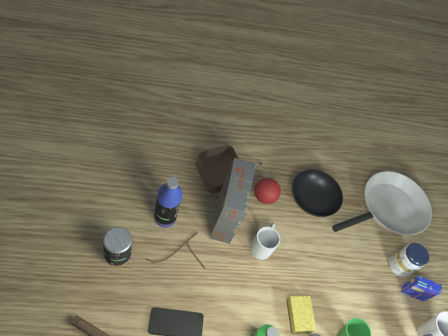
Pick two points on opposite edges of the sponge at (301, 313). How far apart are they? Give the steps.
True size: about 6.7 cm
Edges: (288, 316), (312, 312)
Size in the image = sqrt((312 - 288)^2 + (316 - 312)^2) = 24 px
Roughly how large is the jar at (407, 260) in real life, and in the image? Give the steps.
True size: about 12.5 cm
Edges: (392, 271), (426, 248)
Size in the image = sqrt((426 - 392)^2 + (271 - 248)^2) = 41 px
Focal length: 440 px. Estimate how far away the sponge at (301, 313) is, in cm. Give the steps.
Depth = focal length * true size / size in the image = 440 * 6.7 / 24 = 122.8 cm
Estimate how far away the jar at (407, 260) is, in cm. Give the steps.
Depth = focal length * true size / size in the image = 440 * 12.5 / 41 = 134.1 cm
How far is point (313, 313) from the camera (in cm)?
123.6
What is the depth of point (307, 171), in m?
1.48
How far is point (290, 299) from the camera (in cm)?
124.7
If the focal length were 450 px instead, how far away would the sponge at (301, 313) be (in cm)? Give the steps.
Depth = focal length * true size / size in the image = 450 * 6.7 / 24 = 125.6 cm
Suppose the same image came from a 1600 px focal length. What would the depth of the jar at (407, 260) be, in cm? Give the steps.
Depth = focal length * true size / size in the image = 1600 * 12.5 / 41 = 487.8 cm
